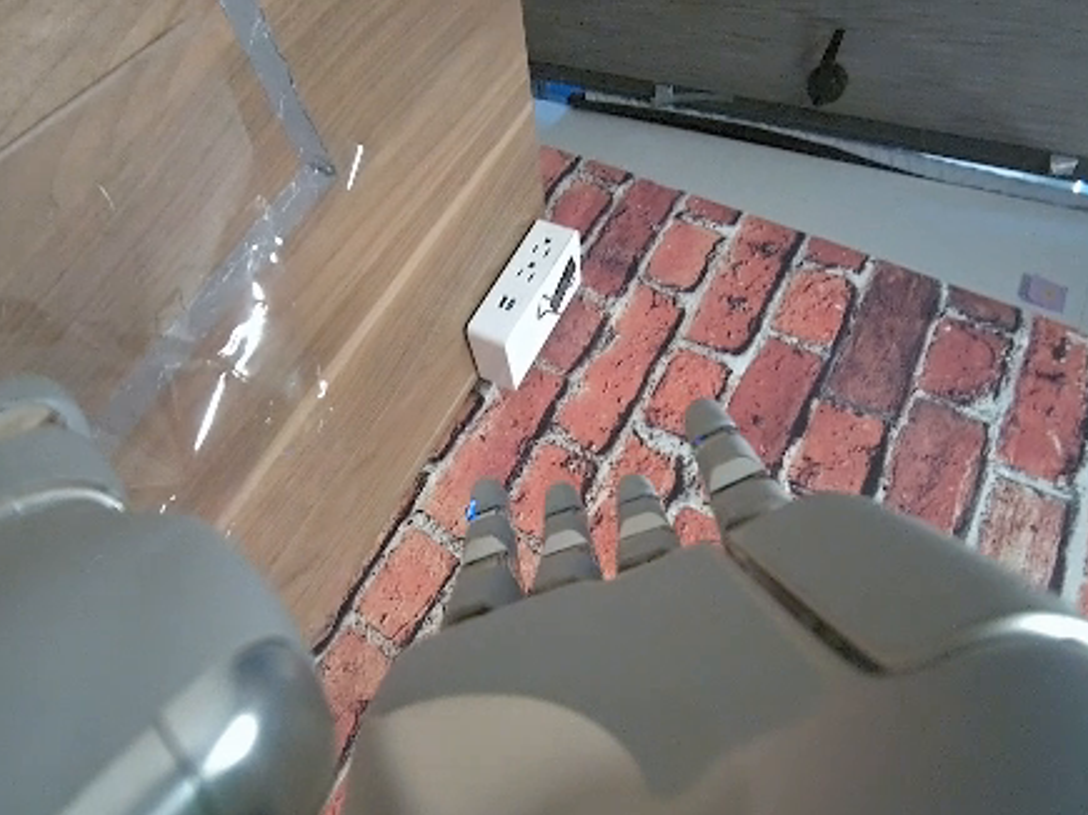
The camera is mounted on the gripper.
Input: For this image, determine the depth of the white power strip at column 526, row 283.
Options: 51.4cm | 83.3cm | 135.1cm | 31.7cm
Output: 51.4cm
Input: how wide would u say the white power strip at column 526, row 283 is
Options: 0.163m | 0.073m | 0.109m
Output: 0.073m
